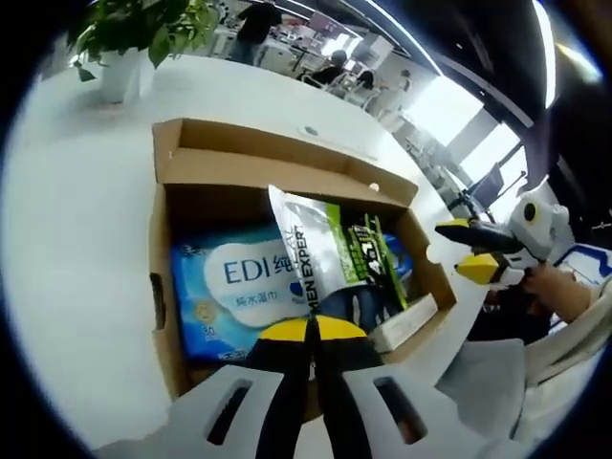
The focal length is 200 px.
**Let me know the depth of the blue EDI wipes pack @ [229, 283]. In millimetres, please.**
144 millimetres

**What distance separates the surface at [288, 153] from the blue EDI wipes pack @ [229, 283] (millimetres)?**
222 millimetres

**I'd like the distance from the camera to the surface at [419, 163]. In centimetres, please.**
398.2 centimetres

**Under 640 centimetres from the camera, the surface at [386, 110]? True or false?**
true

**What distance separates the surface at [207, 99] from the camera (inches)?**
13.5 inches

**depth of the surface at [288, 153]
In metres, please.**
0.297 metres

